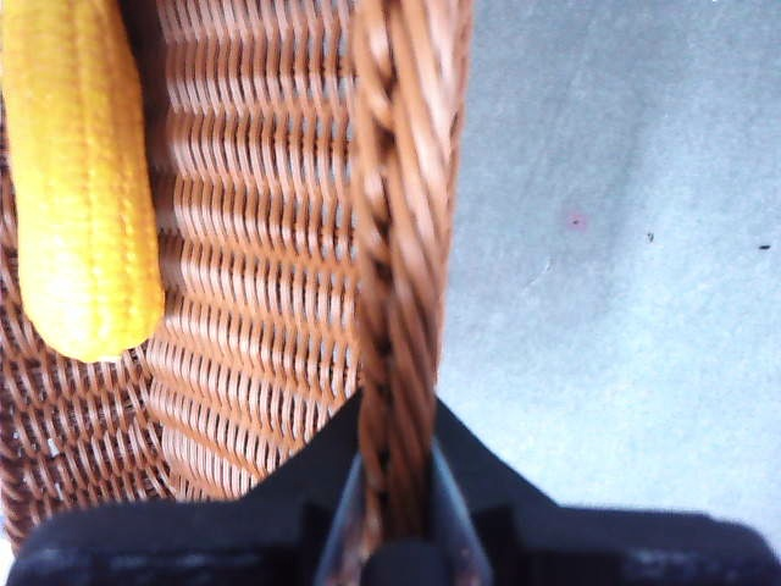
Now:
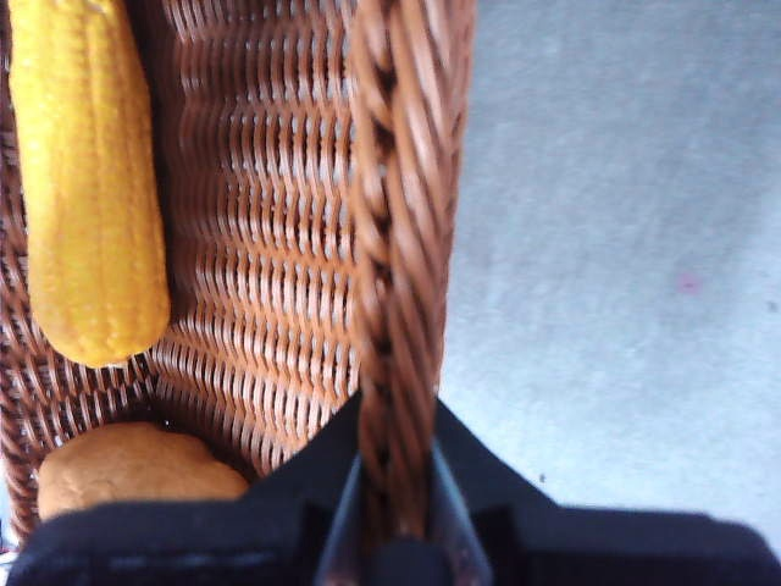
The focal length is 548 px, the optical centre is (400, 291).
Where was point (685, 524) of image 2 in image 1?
on the gripper
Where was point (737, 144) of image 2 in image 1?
[613, 81]
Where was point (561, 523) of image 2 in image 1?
on the gripper
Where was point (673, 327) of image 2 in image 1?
[563, 264]
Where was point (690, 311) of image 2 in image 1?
[577, 247]
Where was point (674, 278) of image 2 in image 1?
[562, 217]
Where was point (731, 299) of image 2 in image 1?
[613, 233]
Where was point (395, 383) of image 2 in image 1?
moved
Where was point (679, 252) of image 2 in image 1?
[565, 190]
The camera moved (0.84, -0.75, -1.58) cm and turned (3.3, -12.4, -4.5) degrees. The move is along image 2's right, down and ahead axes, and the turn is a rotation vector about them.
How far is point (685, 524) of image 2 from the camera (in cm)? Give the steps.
Match in image 1: it moves with the camera, so can't triangulate
Depth by eye ≈ 5.8 cm
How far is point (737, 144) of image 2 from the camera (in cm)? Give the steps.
Match in image 1: (613, 81)
Lens distortion: small
With the camera's turn undone = (613, 81) rotated by (-3.3, 12.4, 4.5) degrees = (775, 117)
Shift in x = 775 - 737 = 38 px
Pixels from centre = 775 - 400 = 375 px
Depth = (focal length · move right - pixels from centre · move ahead) / shift = (548 · 0.84 - 375 · (-1.58)) / 38 = (460.32 - (-592.5)) / 38 = 1052.82 / 38 = 27.7 cm
